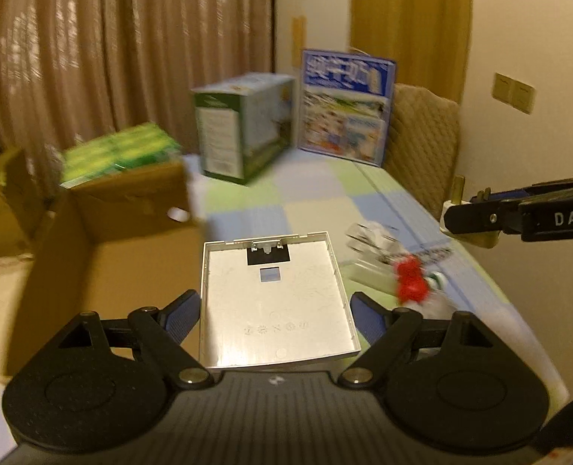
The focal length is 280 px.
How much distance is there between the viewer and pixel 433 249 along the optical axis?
0.456 metres

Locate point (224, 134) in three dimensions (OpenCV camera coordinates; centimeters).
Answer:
(-12.3, -19.8, 53.3)

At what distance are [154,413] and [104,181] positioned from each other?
42.4 centimetres

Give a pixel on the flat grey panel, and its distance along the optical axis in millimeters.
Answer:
(272, 292), 160 millimeters

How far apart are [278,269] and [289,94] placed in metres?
0.619

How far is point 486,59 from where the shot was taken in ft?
2.086

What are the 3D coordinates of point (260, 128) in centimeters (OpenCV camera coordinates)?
(-5.5, -22.2, 57.1)

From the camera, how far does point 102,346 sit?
0.064 metres

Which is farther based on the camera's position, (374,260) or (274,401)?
(374,260)

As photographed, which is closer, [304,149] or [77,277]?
[77,277]

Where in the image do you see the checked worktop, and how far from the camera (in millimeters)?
(313, 199), 563 millimeters

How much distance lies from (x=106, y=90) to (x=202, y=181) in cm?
108.8

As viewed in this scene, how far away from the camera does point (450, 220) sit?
0.162m

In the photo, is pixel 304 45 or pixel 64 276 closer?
pixel 64 276

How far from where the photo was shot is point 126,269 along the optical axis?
0.391m

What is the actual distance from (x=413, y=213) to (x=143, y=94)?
1364 mm

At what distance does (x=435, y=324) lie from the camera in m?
0.087

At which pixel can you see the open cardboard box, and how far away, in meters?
[107,259], 0.404 meters

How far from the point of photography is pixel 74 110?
1.104 meters

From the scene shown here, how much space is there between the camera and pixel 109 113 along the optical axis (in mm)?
1182
